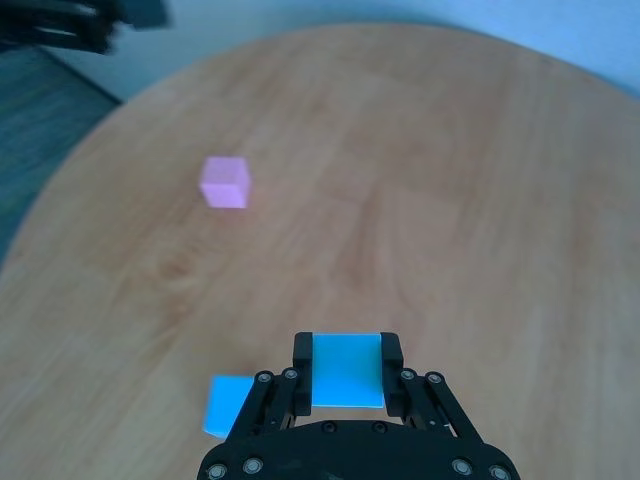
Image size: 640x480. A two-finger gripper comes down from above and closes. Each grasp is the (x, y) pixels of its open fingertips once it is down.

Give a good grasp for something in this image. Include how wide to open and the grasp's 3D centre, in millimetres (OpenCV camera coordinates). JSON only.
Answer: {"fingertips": [[199, 189], [260, 190]], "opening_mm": 53, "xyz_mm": [-77, -44, 336]}

